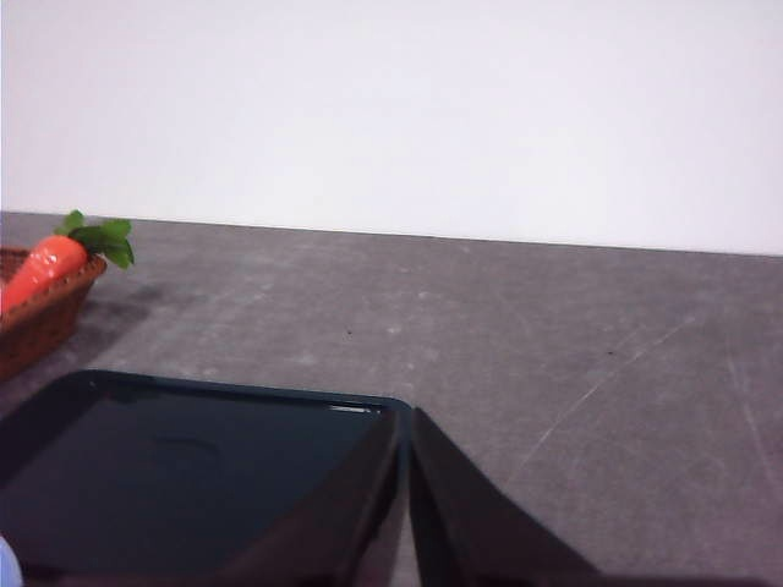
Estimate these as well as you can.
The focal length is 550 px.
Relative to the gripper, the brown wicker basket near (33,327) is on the left.
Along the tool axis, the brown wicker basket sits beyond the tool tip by 282 millimetres.
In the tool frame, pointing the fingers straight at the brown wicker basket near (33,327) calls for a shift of 281 millimetres left and 107 millimetres down.
